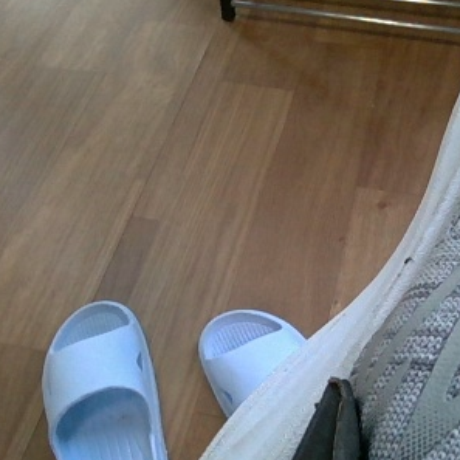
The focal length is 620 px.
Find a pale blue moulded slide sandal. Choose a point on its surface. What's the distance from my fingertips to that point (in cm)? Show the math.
Where the fingertips would meet: at (357, 397), depth: about 10.2 cm
Pale blue moulded slide sandal: at (98, 378), depth: about 56.4 cm
Ahead = object depth - fingertip depth = 56.4 - 10.2 = 46.2 cm
Right of the fingertips: about -19.6 cm
Down from the fingertips: about 8.0 cm
Distance = sqrt(ahead^2 + right^2 + down^2) = sqrt(46.2^2 + (-19.6)^2 + 8.0^2) = 50.8 cm
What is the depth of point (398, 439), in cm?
7.6
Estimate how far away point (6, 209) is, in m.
0.72
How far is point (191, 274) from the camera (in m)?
0.66
